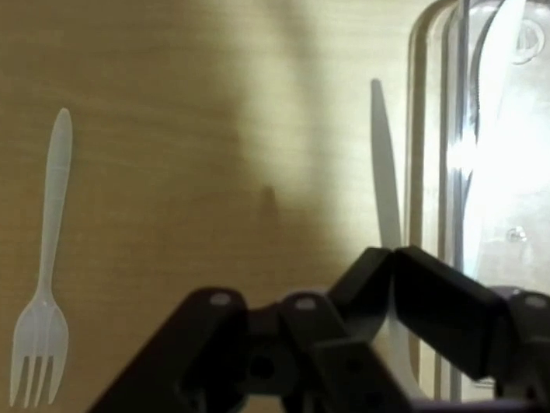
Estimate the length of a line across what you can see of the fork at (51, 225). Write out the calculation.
Physical size ≈ 15.2 cm
Opposite edges: (34, 407), (62, 109)
Size in the image = √((62 - 34)² + (407 - 109)²) = 299 px
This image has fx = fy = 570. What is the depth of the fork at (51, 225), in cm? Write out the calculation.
Distance = focal length · physical size / size in the image = 570 · 15.2 / 299 = 29.0 cm
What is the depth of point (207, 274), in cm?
28.8
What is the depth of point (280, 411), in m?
0.123
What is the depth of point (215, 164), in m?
0.290
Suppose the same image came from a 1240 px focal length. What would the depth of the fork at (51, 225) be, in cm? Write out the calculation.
Distance = focal length · physical size / size in the image = 1240 · 15.2 / 299 = 63.0 cm
